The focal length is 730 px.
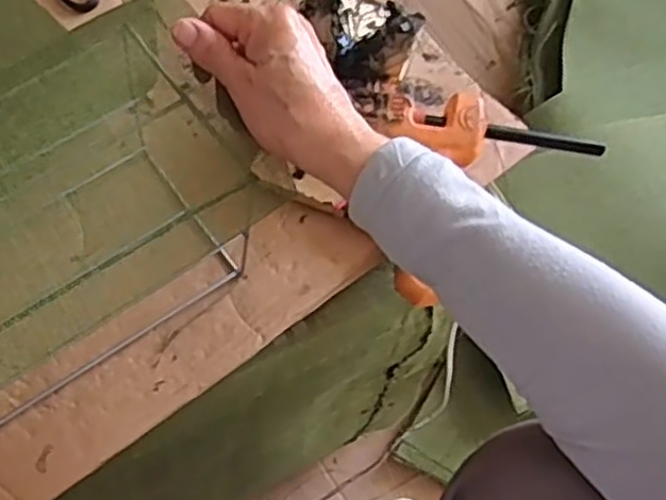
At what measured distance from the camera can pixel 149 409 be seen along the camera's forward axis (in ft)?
1.593

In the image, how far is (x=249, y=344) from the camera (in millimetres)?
522

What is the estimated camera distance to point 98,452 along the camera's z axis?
1.538 ft

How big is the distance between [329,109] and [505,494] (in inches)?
8.76

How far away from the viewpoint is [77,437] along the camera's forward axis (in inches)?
18.43

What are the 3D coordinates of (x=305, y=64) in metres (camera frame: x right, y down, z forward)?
(-0.018, -0.096, 0.406)

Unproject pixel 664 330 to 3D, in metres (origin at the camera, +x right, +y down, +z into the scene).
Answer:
(0.143, 0.038, 0.353)

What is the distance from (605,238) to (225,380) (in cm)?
55.7

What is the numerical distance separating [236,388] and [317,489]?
0.328m

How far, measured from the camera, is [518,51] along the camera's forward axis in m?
1.092

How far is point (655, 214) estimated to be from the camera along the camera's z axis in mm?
934

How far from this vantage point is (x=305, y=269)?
0.555 m

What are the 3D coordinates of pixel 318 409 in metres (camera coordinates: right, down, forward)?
(-0.015, 0.142, 0.641)

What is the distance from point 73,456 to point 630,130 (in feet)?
2.519

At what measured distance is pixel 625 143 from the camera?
0.955 m

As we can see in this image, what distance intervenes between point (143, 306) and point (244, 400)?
10.3cm

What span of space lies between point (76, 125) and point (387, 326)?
29.7 centimetres

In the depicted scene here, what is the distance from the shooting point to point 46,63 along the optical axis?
1.349ft
